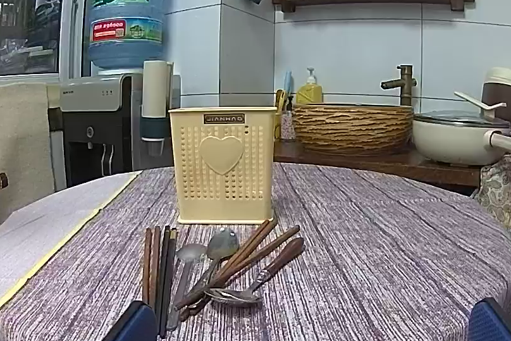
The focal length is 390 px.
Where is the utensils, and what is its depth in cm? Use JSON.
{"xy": [221, 278], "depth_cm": 35.0}
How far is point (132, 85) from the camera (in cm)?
100.6
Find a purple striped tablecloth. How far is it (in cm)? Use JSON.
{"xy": [375, 290], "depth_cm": 34.7}
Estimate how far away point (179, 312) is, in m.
0.293
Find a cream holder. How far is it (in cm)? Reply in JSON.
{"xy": [223, 166], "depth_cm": 49.6}
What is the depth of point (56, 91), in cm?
105.7
